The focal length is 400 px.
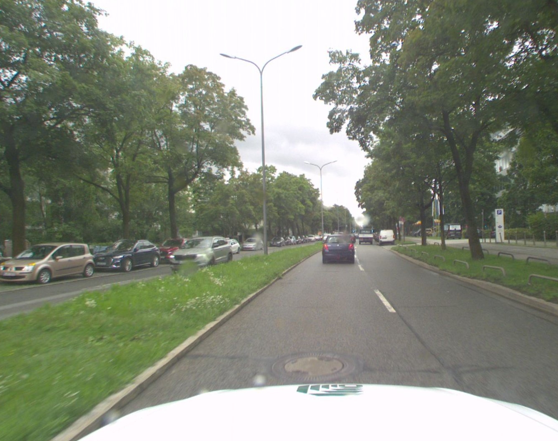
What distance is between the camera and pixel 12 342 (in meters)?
5.47

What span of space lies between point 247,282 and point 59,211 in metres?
35.6

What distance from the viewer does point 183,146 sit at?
35.0m

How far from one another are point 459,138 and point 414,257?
22.5 feet

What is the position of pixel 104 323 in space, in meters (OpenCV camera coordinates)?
(-2.69, 1.61, 6.69)

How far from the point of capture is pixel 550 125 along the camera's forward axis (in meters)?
8.85

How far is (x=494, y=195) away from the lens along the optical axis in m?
57.7

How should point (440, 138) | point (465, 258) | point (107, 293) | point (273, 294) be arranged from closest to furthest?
1. point (107, 293)
2. point (273, 294)
3. point (465, 258)
4. point (440, 138)

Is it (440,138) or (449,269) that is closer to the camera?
(449,269)

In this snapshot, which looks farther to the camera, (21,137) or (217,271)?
(21,137)

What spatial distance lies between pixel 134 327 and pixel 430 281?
8623mm

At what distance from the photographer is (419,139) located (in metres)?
18.1

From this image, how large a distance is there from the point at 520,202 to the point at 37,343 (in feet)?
161

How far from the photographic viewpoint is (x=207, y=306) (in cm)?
708

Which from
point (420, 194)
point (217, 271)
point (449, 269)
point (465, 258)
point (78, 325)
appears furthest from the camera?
point (420, 194)

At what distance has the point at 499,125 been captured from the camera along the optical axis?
31.3 ft

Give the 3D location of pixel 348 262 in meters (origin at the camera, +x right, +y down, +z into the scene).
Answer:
(3.57, 2.08, 19.92)

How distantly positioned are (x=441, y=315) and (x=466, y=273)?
279 inches

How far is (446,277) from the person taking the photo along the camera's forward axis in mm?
12837

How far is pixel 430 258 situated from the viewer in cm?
1805

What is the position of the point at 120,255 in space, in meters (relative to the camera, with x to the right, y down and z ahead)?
(-7.98, 1.82, 21.83)

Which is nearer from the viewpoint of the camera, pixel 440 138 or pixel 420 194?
pixel 440 138

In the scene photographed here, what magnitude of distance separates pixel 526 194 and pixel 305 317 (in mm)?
45244
